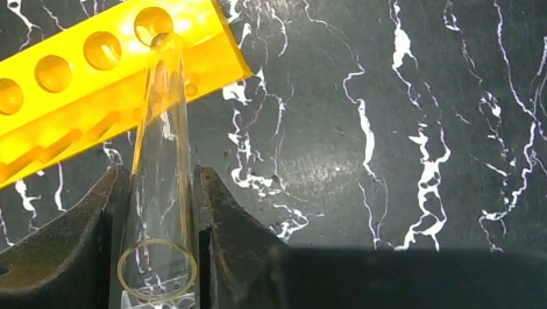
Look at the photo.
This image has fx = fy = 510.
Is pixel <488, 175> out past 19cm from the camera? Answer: Yes.
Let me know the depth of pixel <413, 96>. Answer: 38.6cm.
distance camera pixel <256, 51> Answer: 36.6cm.
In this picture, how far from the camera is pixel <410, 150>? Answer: 39.6cm.
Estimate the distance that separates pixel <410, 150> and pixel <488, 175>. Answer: 6.1cm.
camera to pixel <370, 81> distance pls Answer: 38.0cm.
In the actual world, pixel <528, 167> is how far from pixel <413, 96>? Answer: 10.2cm.
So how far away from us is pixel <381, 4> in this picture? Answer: 36.7cm.
